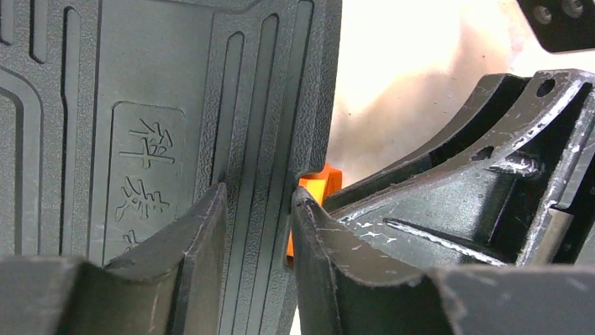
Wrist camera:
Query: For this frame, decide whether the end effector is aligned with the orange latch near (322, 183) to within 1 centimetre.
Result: No.
